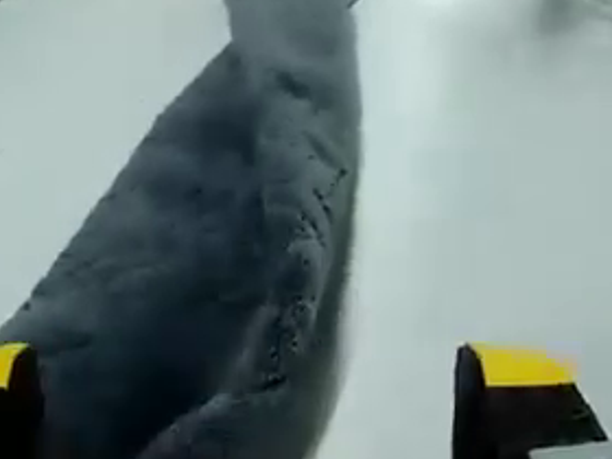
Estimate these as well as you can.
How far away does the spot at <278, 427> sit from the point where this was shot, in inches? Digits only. 6.1
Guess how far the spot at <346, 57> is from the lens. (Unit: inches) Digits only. 11.2
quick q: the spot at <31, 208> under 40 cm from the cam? yep
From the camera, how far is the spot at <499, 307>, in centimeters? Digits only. 17.0
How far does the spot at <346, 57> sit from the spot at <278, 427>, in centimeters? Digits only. 22.4
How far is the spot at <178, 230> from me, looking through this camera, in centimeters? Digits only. 19.9
